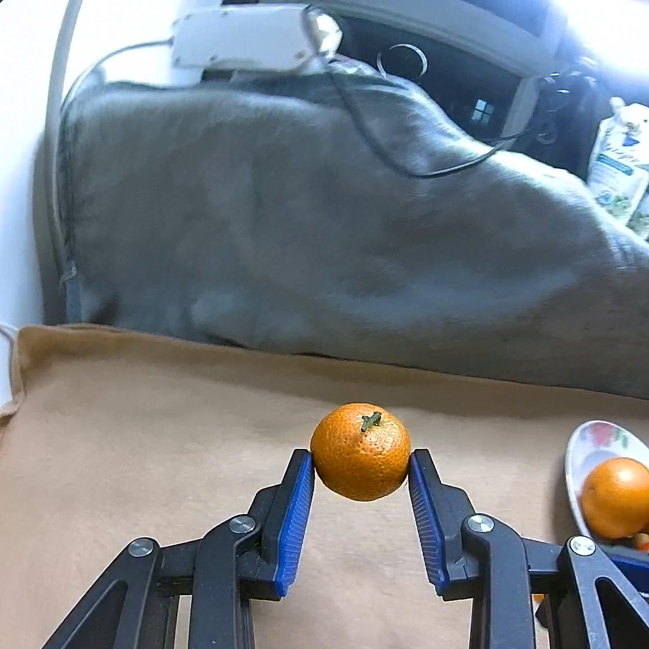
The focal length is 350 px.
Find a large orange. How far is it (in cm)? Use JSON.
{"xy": [360, 446], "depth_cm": 11.0}
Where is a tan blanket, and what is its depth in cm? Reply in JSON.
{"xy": [123, 436], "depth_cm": 17.8}
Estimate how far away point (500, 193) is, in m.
0.19
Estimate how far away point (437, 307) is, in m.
0.22
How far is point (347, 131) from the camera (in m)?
0.16
